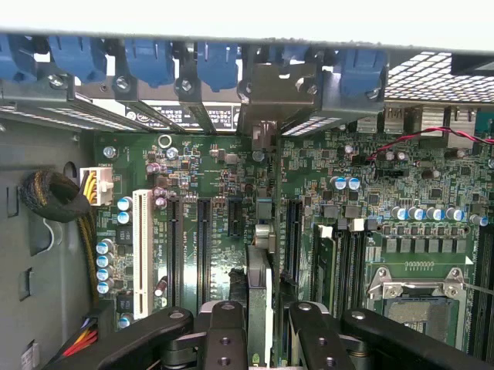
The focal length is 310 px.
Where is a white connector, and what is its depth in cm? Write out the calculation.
Position in the image: (141, 255)
Endpoints: (133, 254), (153, 253)
Size in the image = √((153 - 133)² + (254 - 253)²) = 20 px
Actual size ≈ 1.3 cm
Depth = focal length · actual size / size in the image = 310 · 1.3 / 20 = 20.1 cm
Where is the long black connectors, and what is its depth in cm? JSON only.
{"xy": [202, 247], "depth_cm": 21.1}
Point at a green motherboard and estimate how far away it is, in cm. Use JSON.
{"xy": [224, 177], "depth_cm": 20.9}
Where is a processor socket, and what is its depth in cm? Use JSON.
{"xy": [412, 296], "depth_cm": 22.0}
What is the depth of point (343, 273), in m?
0.216
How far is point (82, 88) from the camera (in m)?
0.099
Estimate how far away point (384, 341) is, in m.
0.090
